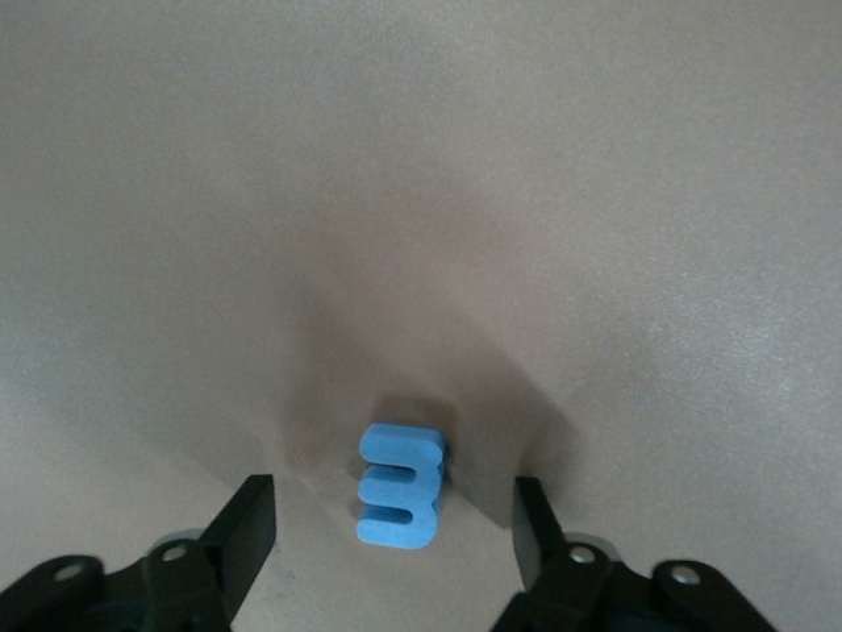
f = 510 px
Work out how long the small blue letter at [401, 486] is. Use cm.
3.6
How wide is the small blue letter at [401, 486], so I know how far to open the claw? Use cm.
2.3
What distance is the small blue letter at [401, 486] from the camera at? Use cm.
14.2
